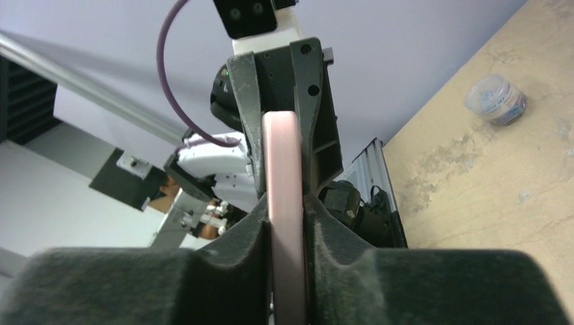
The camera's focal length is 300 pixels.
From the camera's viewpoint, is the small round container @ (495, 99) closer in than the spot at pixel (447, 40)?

Yes.

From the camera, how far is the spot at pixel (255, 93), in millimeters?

It's roughly 207 mm from the lens.

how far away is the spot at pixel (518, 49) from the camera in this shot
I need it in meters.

Close to 0.473 m.

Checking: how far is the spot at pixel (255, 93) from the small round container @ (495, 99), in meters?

Roughly 0.362 m.

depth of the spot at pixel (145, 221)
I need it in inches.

About 112.5 in.

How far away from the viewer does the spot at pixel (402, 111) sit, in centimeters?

I'd estimate 69.0 cm.

